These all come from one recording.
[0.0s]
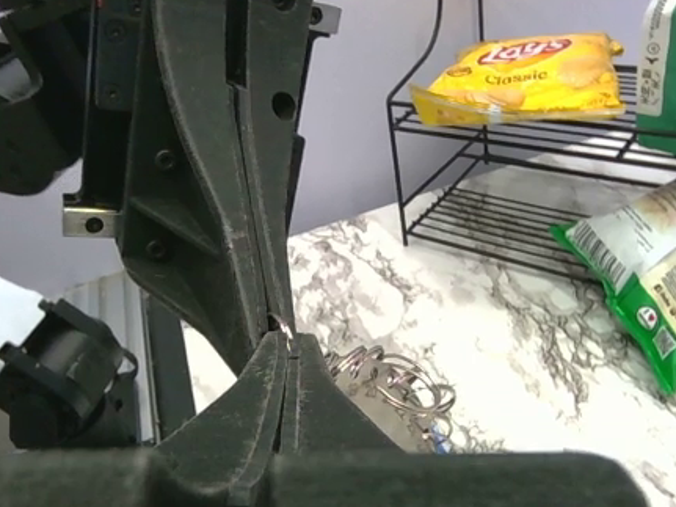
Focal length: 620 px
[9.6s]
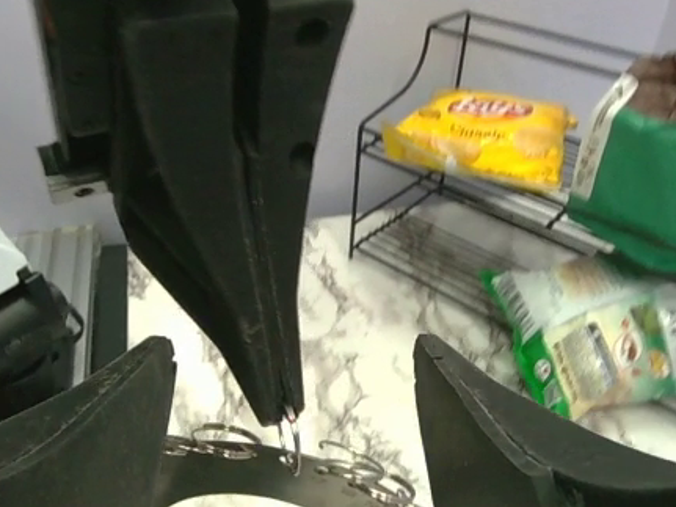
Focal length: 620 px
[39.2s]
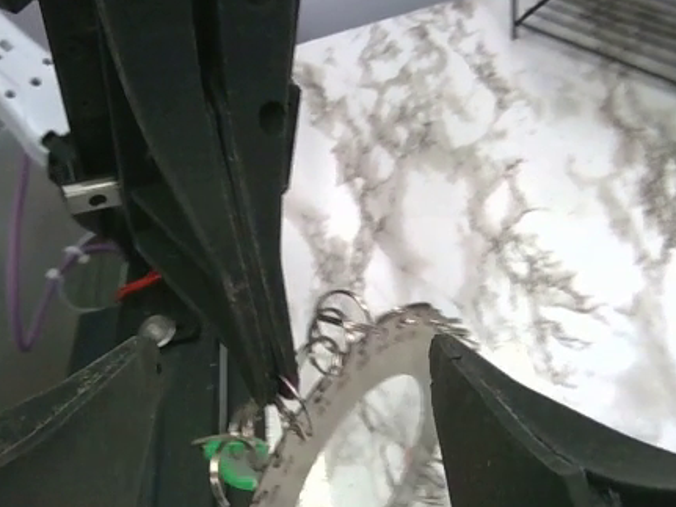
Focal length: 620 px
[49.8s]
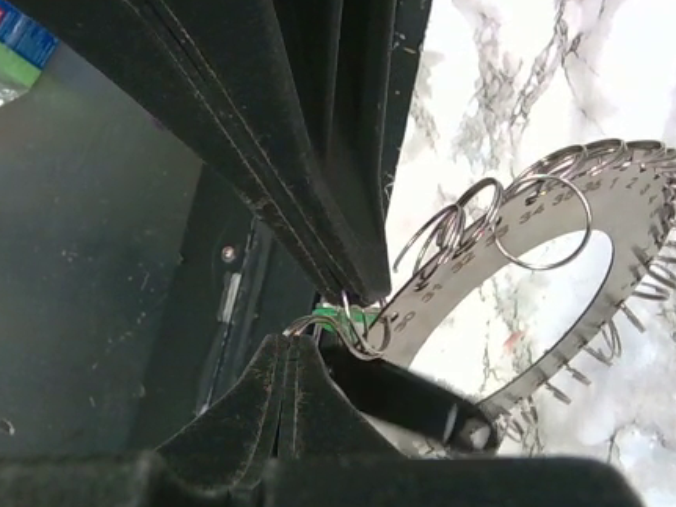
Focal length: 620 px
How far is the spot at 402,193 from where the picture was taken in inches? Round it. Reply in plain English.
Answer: The depth at the spot at 402,193 is 16 inches.
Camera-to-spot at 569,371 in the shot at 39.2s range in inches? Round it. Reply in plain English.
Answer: The distance between the lens and the spot at 569,371 in the shot at 39.2s is 15 inches.
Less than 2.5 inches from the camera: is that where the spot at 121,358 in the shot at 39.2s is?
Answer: nope
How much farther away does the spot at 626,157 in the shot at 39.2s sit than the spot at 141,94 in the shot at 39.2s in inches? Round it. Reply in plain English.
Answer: With the spot at 141,94 in the shot at 39.2s set to zero depth, the spot at 626,157 in the shot at 39.2s sits at 13 inches.
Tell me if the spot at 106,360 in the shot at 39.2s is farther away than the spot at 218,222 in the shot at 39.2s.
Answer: nope
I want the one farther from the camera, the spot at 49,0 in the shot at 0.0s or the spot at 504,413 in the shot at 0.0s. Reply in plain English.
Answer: Measured from the camera, the farther of the spot at 49,0 in the shot at 0.0s and the spot at 504,413 in the shot at 0.0s is the spot at 504,413 in the shot at 0.0s.
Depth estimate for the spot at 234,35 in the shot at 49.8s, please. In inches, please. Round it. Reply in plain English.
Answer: Relative to the camera, the spot at 234,35 in the shot at 49.8s sits at a depth of 4 inches.
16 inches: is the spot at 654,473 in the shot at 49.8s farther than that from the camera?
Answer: nope
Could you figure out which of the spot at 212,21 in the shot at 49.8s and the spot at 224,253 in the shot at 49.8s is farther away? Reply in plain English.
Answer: Out of the spot at 212,21 in the shot at 49.8s and the spot at 224,253 in the shot at 49.8s, the one further from the camera is the spot at 224,253 in the shot at 49.8s.
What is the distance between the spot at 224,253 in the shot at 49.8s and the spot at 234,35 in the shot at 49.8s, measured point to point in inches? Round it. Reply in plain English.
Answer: The straight-line distance between the spot at 224,253 in the shot at 49.8s and the spot at 234,35 in the shot at 49.8s is 14 inches.
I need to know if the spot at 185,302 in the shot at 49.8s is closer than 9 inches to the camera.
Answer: nope
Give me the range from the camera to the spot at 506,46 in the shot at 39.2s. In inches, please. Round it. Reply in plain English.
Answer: The spot at 506,46 in the shot at 39.2s is at a depth of 23 inches.
